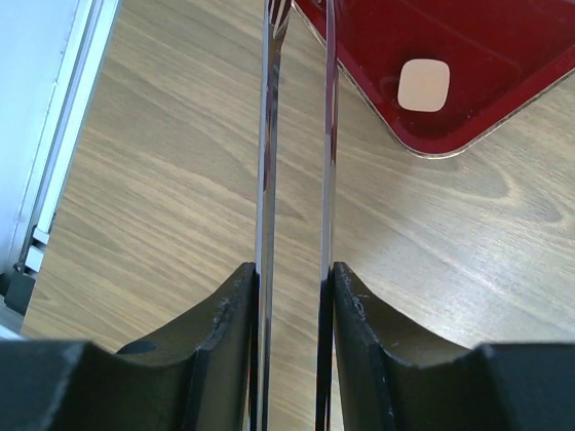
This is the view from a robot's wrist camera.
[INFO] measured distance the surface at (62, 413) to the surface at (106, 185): 28.7 cm.
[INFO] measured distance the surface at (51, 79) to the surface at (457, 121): 28.6 cm.
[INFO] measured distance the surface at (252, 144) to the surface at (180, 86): 6.0 cm.
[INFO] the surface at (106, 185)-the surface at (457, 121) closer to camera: The surface at (457, 121).
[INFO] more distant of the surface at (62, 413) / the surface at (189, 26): The surface at (189, 26).
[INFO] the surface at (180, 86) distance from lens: 26.6 cm.
